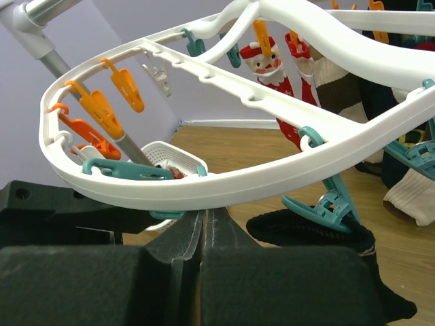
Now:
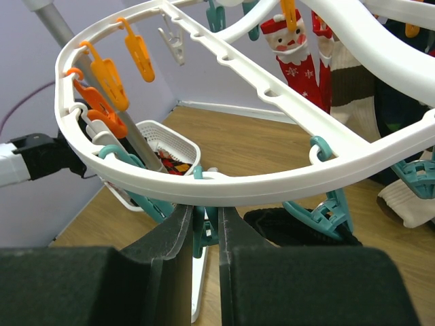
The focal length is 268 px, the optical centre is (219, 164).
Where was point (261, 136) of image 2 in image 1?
[264, 146]
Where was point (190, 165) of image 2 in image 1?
hidden
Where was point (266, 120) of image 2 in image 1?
[267, 129]
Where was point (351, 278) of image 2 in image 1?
on the gripper
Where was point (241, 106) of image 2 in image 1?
[242, 118]
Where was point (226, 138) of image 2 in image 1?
[231, 152]
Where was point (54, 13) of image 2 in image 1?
[57, 58]
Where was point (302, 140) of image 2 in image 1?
hidden
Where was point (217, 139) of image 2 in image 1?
[222, 153]
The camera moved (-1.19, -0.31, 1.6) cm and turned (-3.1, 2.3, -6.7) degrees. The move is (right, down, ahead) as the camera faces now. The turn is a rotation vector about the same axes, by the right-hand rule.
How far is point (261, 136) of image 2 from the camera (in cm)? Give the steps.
Same point in image 1: (264, 146)
Lens distortion: small
Corrected for the turn = (264, 146) rotated by (3.1, -2.3, 6.7) degrees = (256, 136)
Shift in x = 256 - 261 = -5 px, too small to triangulate
Depth ≈ 78.1 cm
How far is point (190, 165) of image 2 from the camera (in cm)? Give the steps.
Same point in image 1: hidden, so can't triangulate
Depth ≈ 76.3 cm
